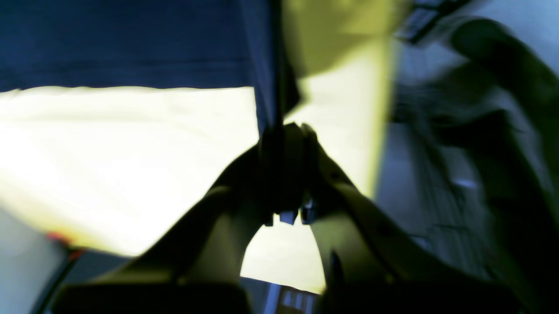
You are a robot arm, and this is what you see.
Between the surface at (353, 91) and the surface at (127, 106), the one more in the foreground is the surface at (353, 91).
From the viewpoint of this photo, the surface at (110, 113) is 217 mm away.
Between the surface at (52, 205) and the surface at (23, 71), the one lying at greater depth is the surface at (52, 205).
